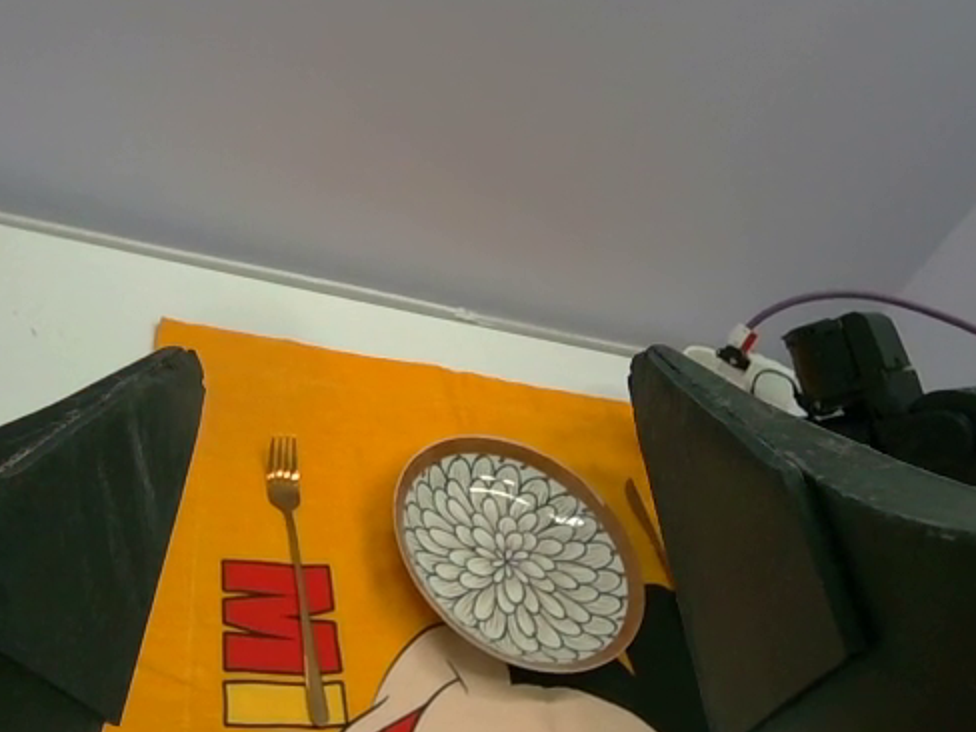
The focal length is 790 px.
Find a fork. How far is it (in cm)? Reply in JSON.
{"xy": [285, 453], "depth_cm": 60.5}
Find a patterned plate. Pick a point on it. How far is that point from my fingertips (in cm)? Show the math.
Where the fingertips would meet: pixel (417, 358), depth ≈ 14.9 cm
Patterned plate: pixel (519, 557), depth ≈ 60.6 cm
Ahead = object depth - fingertip depth = 60.6 - 14.9 = 45.7 cm
Right of the fingertips ≈ 6.1 cm
Down from the fingertips ≈ 20.4 cm
Total distance = √(ahead² + right² + down²) = √(45.7² + 6.1² + 20.4²) = 50.4 cm
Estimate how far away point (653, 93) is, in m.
0.78
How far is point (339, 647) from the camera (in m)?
0.49
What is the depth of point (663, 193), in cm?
85.3
